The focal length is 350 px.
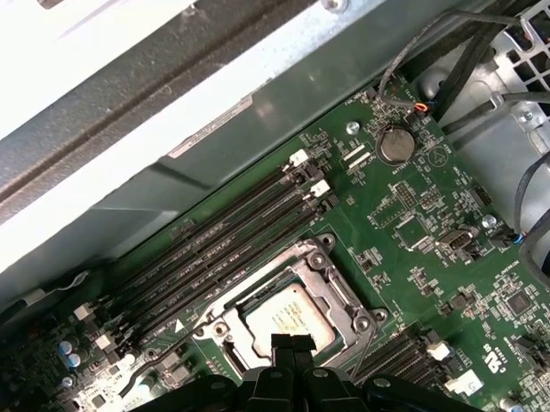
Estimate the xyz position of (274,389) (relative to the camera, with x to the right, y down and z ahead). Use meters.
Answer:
(0.000, 0.052, 0.098)

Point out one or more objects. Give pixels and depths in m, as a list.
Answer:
- cpu (289, 308): 0.202 m

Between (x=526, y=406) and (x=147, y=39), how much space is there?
27.8 cm

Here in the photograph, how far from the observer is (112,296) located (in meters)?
0.207

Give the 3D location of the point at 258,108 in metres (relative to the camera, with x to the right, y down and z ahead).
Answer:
(-0.006, -0.033, 0.120)

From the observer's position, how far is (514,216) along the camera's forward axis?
0.745ft

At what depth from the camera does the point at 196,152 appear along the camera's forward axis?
0.391ft

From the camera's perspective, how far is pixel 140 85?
6.1 centimetres

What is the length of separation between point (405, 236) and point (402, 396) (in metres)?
0.125

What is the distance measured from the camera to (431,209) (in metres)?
0.213

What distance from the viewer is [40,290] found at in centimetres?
16.3

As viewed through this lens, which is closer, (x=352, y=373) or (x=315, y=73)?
(x=315, y=73)

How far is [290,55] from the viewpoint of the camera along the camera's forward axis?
0.208 feet

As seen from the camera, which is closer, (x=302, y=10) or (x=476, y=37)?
(x=302, y=10)

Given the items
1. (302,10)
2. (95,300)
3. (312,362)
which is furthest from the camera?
(95,300)

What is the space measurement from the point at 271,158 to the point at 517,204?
0.161 metres

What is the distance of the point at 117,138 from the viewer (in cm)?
6.2

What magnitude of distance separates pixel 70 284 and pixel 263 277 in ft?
0.344
